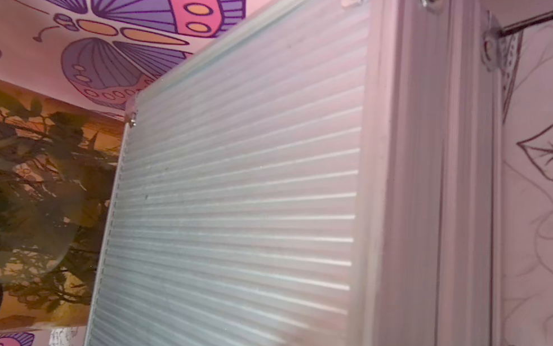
estimated 3D distance, the spot at (143, 111) to the spot at (68, 304) (cm):
15.8
estimated 3D distance, the spot at (508, 33) to the spot at (170, 253) (cm):
15.6
estimated 3D distance, the spot at (505, 262) to the spot at (65, 64) (cm):
35.8
the spot at (426, 7) depth value (cm):
9.6
